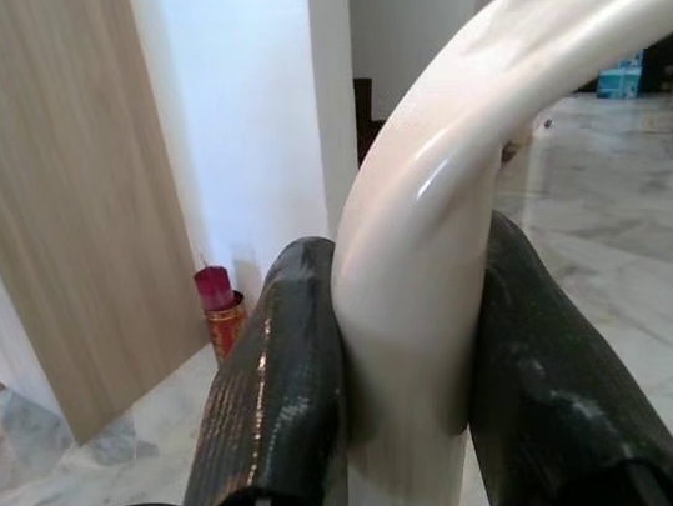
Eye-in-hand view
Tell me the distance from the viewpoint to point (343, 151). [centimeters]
Roughly 103.0 centimeters from the viewpoint.
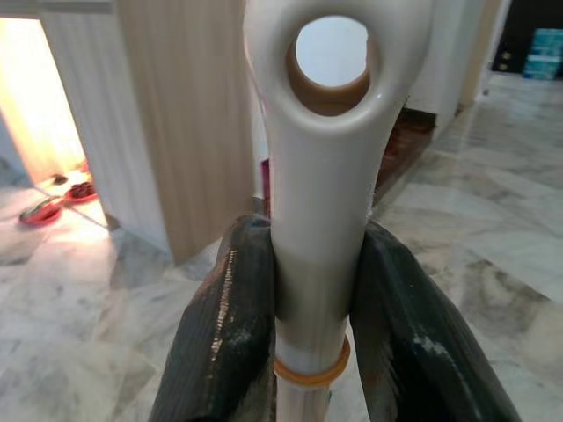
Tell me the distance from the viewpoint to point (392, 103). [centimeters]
Roughly 6.2 centimeters from the viewpoint.
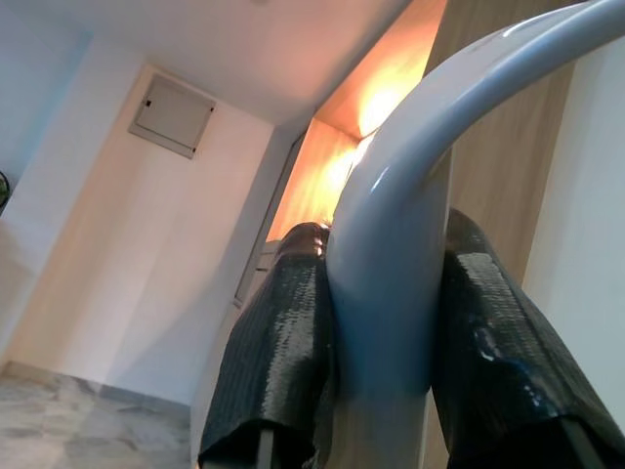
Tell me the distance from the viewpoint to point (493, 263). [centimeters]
Roughly 7.2 centimeters from the viewpoint.
